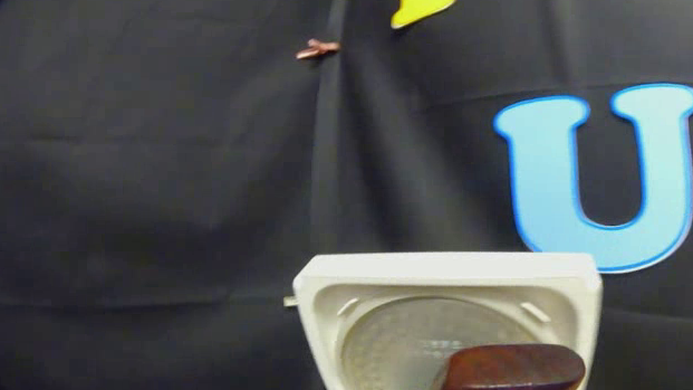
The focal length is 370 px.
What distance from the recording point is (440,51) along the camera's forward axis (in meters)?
0.65

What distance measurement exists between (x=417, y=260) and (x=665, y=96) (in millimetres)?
445

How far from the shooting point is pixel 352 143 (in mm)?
820

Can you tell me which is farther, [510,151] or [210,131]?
[210,131]

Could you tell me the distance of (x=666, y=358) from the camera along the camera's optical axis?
30.1 centimetres

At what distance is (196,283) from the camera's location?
96.6 centimetres

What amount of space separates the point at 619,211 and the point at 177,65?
1166 mm

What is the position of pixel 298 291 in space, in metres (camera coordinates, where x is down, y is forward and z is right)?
(0.096, 0.314, -0.047)

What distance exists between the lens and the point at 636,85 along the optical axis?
37.3 cm

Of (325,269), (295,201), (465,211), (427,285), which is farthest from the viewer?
(295,201)

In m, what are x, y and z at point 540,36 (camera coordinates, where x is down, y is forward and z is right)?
(-0.328, 0.501, 0.309)

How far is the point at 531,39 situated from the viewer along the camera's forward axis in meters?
0.51

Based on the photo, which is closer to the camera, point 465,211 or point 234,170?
point 465,211

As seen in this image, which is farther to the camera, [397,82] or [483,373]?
[397,82]

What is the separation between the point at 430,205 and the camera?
2.135 ft

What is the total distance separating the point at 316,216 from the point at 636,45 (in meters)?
0.78

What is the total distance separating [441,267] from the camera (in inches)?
9.71

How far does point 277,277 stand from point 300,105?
0.53m

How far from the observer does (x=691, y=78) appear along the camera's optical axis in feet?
0.98

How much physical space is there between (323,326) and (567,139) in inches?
17.93

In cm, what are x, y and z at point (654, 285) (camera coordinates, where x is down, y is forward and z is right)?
(13.5, 34.1, 41.5)

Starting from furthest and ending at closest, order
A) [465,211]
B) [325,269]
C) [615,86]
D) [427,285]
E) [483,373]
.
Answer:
[465,211]
[615,86]
[325,269]
[427,285]
[483,373]

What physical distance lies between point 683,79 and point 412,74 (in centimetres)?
51.0
